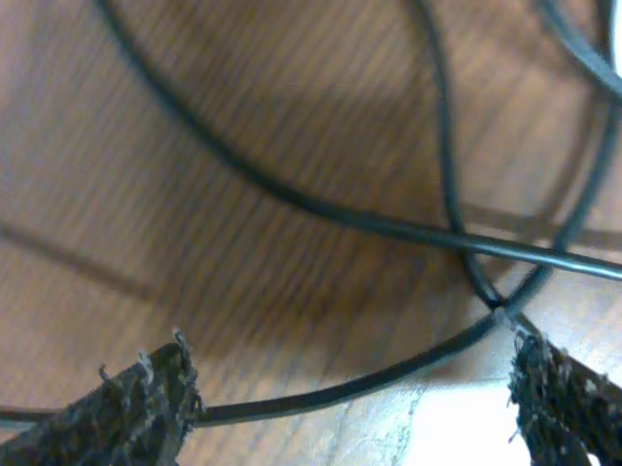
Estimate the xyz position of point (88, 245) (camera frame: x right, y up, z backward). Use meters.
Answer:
(-0.069, -0.004, -0.136)

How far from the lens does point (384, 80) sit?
0.119 metres

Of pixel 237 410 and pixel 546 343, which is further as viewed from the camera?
pixel 237 410

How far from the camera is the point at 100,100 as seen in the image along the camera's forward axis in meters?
0.134

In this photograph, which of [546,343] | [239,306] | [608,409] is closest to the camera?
[608,409]

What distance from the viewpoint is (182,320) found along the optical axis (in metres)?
0.131

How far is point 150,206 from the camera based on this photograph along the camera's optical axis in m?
0.132

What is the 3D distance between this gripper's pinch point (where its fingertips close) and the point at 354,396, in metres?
0.031

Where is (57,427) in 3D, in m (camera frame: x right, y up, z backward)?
(-0.036, -0.028, -0.062)

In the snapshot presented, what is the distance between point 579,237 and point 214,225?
0.105 meters

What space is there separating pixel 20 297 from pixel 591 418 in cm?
15.7

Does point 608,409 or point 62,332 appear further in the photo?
point 62,332

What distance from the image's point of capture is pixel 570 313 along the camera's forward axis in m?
0.111

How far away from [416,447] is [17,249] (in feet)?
0.451

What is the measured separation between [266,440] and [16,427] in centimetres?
8.2

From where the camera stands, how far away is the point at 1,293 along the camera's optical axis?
141 mm

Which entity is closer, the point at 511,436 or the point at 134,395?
the point at 134,395

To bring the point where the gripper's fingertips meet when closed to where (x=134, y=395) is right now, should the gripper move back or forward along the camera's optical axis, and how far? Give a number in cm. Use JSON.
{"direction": "back", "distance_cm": 2.4}

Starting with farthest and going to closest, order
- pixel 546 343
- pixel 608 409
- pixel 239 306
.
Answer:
pixel 239 306 > pixel 546 343 > pixel 608 409

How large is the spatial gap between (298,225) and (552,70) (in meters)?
0.084

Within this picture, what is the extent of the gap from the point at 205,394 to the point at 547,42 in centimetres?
14.2

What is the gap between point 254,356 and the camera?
127 millimetres

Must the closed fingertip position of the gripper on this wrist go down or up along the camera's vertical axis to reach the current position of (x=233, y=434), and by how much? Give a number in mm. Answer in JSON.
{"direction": "down", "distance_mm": 26}

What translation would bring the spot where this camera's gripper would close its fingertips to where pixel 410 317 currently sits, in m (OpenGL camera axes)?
(0.022, 0.010, -0.024)

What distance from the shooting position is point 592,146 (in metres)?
0.109

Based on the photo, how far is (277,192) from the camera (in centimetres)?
12.5

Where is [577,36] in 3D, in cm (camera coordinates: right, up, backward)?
(7.3, 5.4, -11.0)
